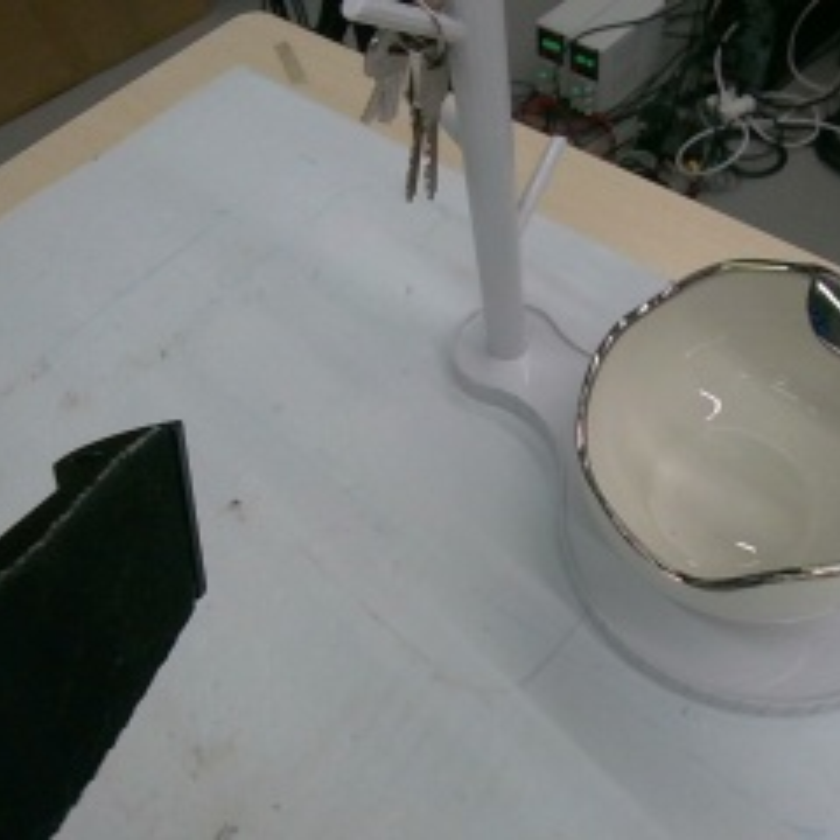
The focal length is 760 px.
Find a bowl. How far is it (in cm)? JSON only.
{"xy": [761, 425], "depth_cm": 33.5}
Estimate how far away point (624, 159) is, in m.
1.416
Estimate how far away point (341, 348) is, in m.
0.421
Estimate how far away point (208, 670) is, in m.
0.331
